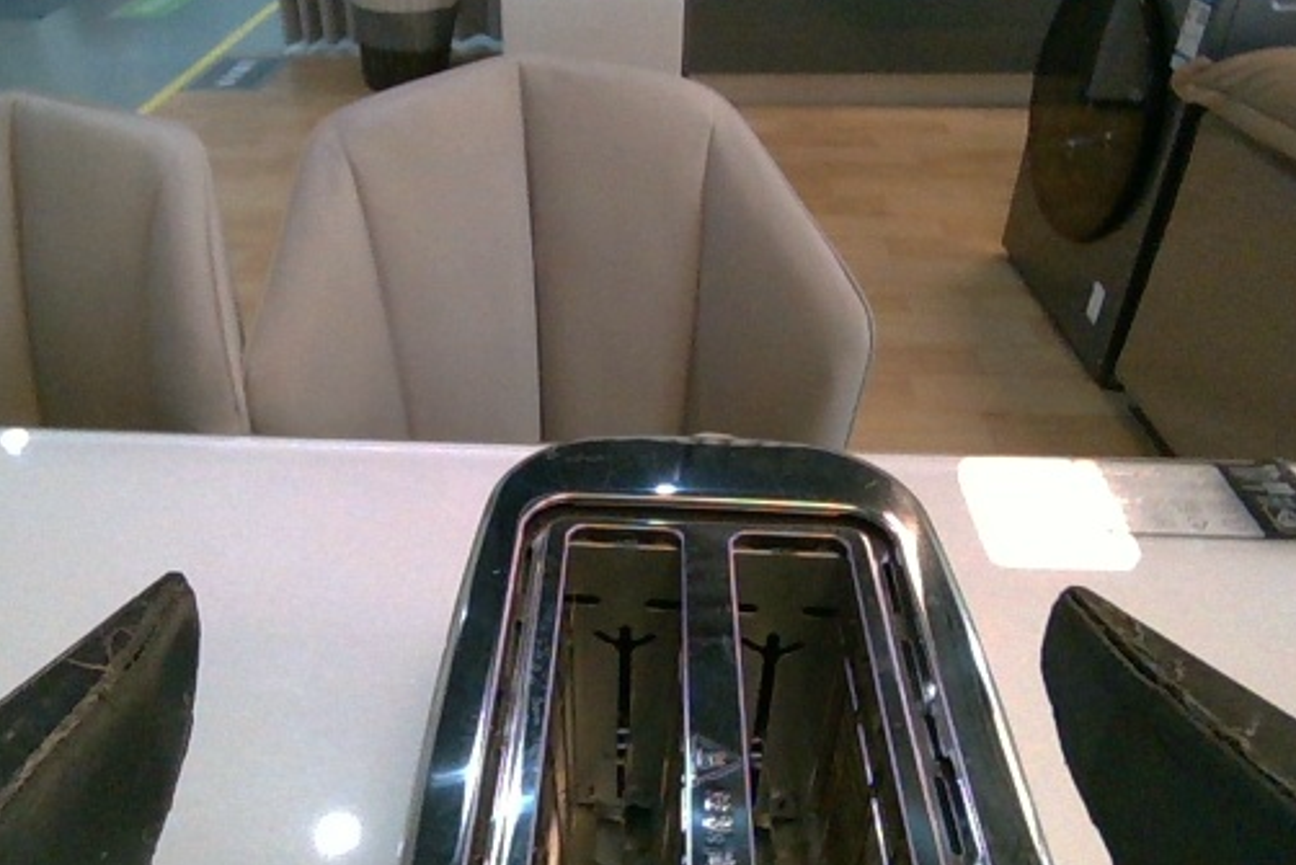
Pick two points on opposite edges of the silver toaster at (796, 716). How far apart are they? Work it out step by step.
Physical span ≈ 15.2 cm
Endpoints: (435, 716), (1002, 716)
Apparent span = 1002 - 435 = 567 px
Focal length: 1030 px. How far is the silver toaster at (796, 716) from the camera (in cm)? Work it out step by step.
Depth = focal length · physical span / apparent span = 1030 · 15.2 / 567 = 27.6 cm
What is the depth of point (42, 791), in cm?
7.2
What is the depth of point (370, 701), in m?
0.52
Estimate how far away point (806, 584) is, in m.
0.34
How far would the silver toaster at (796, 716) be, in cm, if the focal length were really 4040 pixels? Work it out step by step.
Depth = focal length · physical span / apparent span = 4040 · 15.2 / 567 = 108.3 cm
